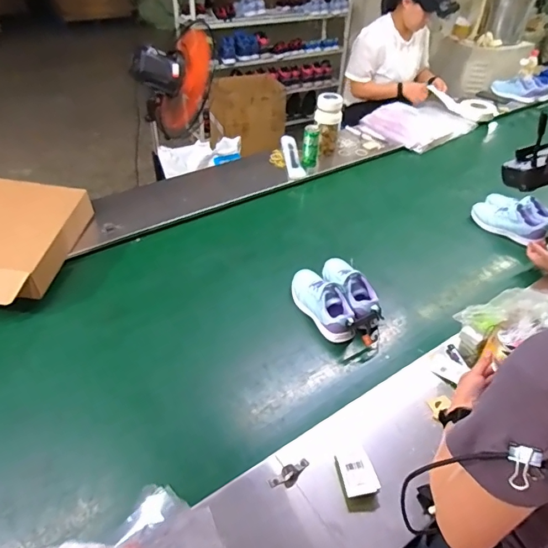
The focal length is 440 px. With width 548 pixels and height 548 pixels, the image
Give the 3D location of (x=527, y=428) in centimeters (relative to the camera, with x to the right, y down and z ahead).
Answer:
(21.0, 12.8, 36.5)

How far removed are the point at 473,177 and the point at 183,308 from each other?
115.4 cm

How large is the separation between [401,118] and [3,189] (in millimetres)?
1454

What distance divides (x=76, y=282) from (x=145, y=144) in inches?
71.52

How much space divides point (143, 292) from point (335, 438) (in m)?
0.590

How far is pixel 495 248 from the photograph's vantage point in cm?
133.6

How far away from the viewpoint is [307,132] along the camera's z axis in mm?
1503

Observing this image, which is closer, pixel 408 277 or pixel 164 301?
pixel 164 301

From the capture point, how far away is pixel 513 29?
2151 mm

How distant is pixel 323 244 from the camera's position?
132.3cm

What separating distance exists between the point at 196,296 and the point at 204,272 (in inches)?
3.39

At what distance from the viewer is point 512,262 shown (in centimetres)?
128.3

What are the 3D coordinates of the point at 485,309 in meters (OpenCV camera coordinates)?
(0.459, 0.077, 0.955)

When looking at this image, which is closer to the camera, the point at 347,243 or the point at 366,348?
the point at 366,348

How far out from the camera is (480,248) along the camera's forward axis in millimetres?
1337

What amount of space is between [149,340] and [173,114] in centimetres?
119.3

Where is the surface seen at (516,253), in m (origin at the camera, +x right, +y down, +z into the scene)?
(0.723, -0.062, 1.312)

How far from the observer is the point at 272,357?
3.313 ft

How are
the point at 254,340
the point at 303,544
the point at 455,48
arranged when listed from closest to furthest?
the point at 303,544 < the point at 254,340 < the point at 455,48

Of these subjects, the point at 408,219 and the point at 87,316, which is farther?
the point at 408,219

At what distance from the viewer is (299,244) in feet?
4.324

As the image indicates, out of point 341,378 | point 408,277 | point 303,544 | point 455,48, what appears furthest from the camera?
point 455,48

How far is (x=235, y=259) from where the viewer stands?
1223 mm
